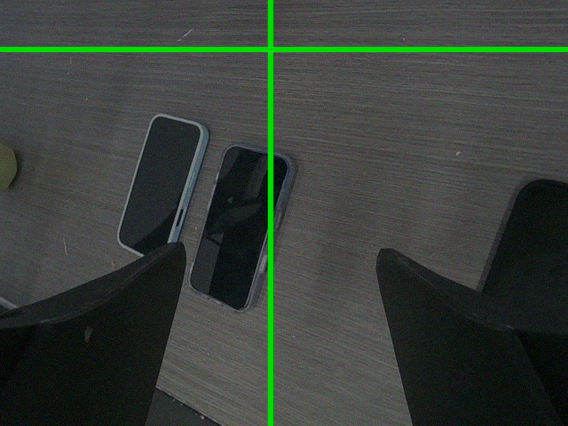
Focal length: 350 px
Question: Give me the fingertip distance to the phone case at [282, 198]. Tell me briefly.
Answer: My estimate: 16.4 cm.

